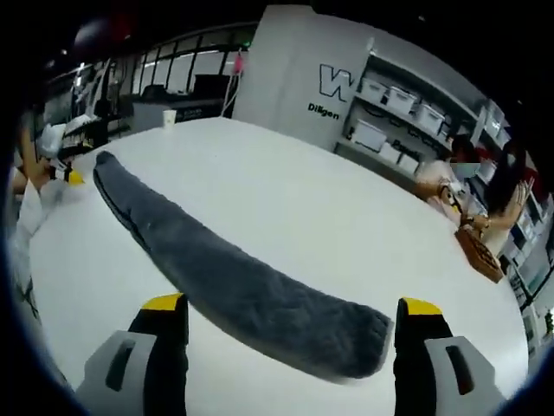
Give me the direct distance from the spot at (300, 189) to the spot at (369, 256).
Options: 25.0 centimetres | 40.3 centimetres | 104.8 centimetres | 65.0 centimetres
25.0 centimetres
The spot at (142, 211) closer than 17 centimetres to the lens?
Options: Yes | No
No
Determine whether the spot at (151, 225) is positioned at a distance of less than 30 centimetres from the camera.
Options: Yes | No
Yes
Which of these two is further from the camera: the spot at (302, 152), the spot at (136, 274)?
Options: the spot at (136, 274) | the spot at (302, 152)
the spot at (302, 152)
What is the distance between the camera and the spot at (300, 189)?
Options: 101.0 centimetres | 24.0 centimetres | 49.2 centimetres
49.2 centimetres
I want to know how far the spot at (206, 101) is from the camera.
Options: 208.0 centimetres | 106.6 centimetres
208.0 centimetres
